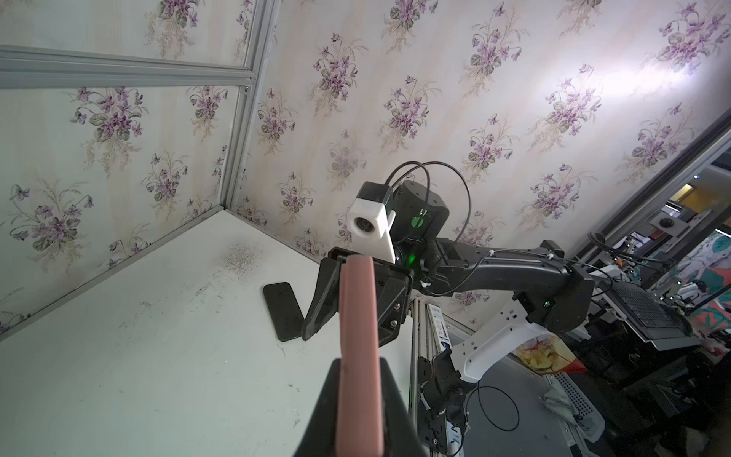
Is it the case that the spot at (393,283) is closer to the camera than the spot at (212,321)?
yes
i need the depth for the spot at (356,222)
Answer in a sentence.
The spot at (356,222) appears at a camera distance of 27.2 cm.
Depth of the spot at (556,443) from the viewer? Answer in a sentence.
Seen from the camera, the spot at (556,443) lies at a depth of 71.9 cm.
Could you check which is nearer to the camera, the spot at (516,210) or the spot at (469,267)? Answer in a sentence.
Out of the spot at (516,210) and the spot at (469,267), closest to the camera is the spot at (469,267).
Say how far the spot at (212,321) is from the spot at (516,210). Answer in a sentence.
Between the spot at (212,321) and the spot at (516,210), the distance is 82.0 cm.
